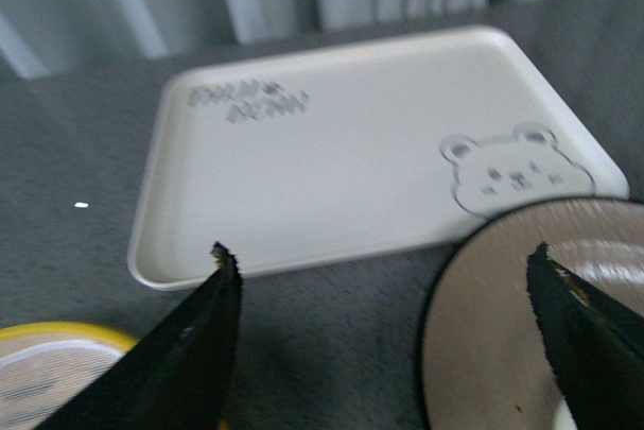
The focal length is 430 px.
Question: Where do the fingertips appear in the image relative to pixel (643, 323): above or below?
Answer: Above.

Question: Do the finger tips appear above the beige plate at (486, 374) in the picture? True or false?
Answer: True.

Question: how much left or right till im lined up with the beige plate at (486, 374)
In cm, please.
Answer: 6.9 centimeters to the right.

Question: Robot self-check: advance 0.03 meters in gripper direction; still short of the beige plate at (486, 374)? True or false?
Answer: true

